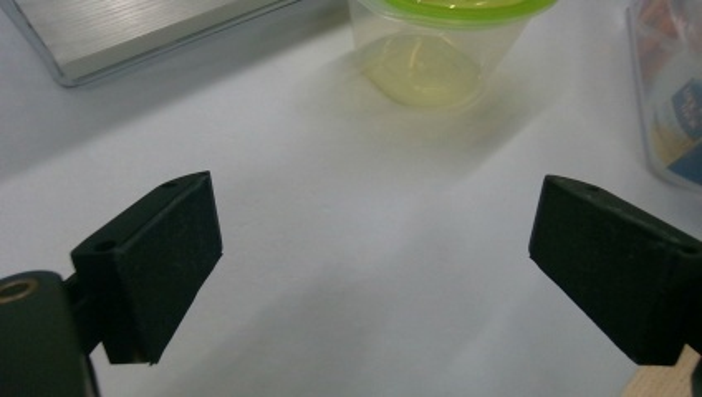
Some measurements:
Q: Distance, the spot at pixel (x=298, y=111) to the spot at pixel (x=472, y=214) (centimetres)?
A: My estimate is 10.2 centimetres.
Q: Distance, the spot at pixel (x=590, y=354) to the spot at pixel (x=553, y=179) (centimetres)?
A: My estimate is 8.4 centimetres.
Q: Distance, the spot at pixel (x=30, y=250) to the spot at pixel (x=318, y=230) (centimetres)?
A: My estimate is 11.1 centimetres.
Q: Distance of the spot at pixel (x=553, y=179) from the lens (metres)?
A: 0.089 metres or so.
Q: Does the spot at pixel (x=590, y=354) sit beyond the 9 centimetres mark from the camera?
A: Yep.
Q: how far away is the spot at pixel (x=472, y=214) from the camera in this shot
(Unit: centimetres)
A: Roughly 16.2 centimetres.
